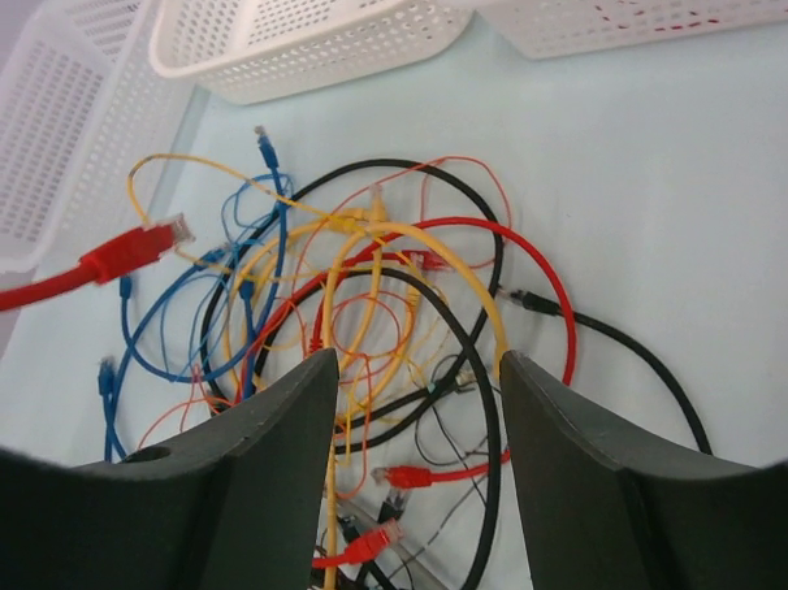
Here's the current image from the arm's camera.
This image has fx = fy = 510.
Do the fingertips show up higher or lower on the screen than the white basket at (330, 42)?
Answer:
lower
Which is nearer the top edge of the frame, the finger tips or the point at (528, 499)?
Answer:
the finger tips
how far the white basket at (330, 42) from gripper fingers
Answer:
36.2 cm
